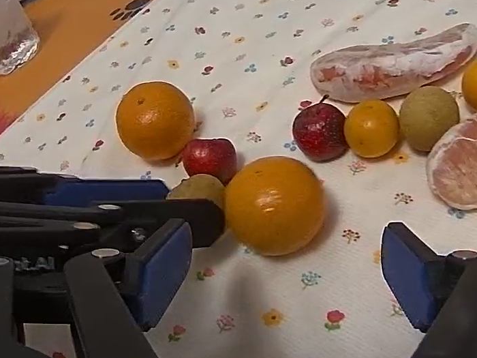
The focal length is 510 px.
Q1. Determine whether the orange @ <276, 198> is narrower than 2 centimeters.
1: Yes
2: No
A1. 2

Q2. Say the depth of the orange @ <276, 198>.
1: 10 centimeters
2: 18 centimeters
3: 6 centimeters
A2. 2

